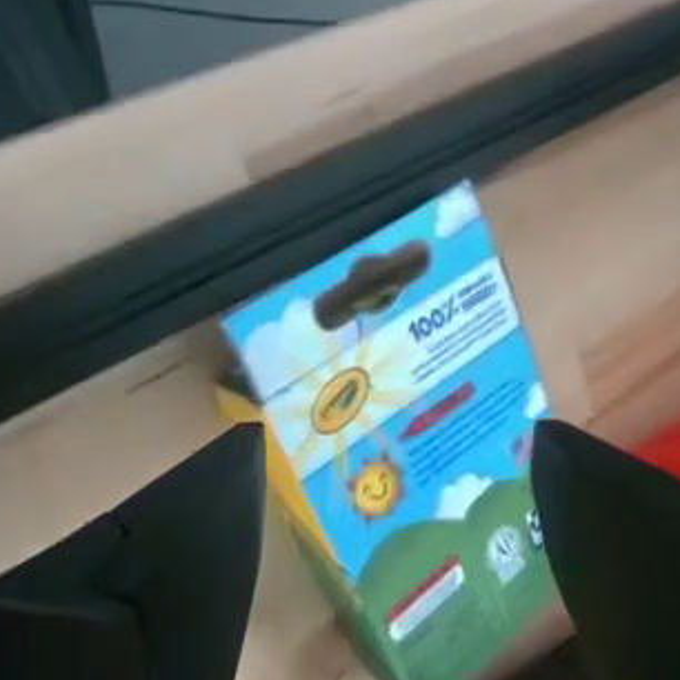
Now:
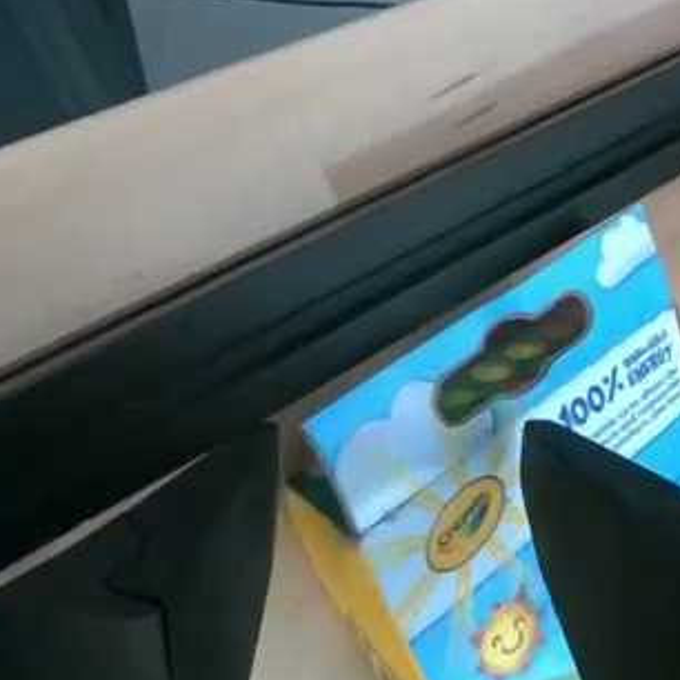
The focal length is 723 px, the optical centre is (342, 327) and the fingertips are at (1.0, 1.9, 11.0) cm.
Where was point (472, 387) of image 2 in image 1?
[342, 304]
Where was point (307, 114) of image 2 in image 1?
[231, 120]
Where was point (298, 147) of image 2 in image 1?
[223, 144]
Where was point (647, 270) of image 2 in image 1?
[475, 227]
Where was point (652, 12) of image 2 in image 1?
[498, 41]
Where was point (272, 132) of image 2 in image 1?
[203, 132]
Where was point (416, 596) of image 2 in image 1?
[305, 448]
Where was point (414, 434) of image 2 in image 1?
[300, 333]
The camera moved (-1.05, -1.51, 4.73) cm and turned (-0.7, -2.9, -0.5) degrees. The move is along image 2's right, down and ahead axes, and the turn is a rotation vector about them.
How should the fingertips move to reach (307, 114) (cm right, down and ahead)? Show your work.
Match in image 1: (231, 120)
Lens distortion: small
Corrected for the turn = (231, 120) rotated by (0.7, 2.9, 0.5) degrees = (270, 111)
Disparity in x = 270 - 307 = -37 px
Pixels from centre = 270 - 342 = -72 px
Depth = (focal length * move right - pixels from centre * move ahead) / disparity = (723 * (-1.05) - (-72) * 4.73) / (-37) = (-759.15 - (-340.56)) / (-37) = -418.59 / (-37) = 11.3 cm
Right of the camera = (x - centre x) * depth / focal length = (307 - 342) * 11.3 / 723 = -0.5 cm
Down from the camera = (y - centre y) * depth / focal length = (114 - 327) * 11.3 / 723 = -3.3 cm
From the fingertips = (right, down, depth) - fingertips = (-0.5, -3.3, 11.3) - (1.0, 1.9, 11.0) = (-1.5, -5.2, 0.3) cm
Between the fingers? no
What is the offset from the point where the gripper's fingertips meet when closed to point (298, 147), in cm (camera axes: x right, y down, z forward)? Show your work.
Match in image 1: (223, 144)
Lens distortion: small
Corrected for the turn = (223, 144) rotated by (0.7, 2.9, 0.5) degrees = (262, 135)
Disparity in x = 262 - 298 = -36 px
Pixels from centre = 262 - 342 = -80 px
Depth = (focal length * move right - pixels from centre * move ahead) / disparity = (723 * (-1.05) - (-80) * 4.73) / (-36) = (-759.15 - (-378.4)) / (-36) = -380.75 / (-36) = 10.6 cm
Right of the camera = (x - centre x) * depth / focal length = (298 - 342) * 10.6 / 723 = -0.6 cm
Down from the camera = (y - centre y) * depth / focal length = (147 - 327) * 10.6 / 723 = -2.6 cm
From the fingertips = (right, down, depth) - fingertips = (-0.6, -2.6, 10.6) - (1.0, 1.9, 11.0) = (-1.6, -4.5, -0.4) cm
Between the fingers? no
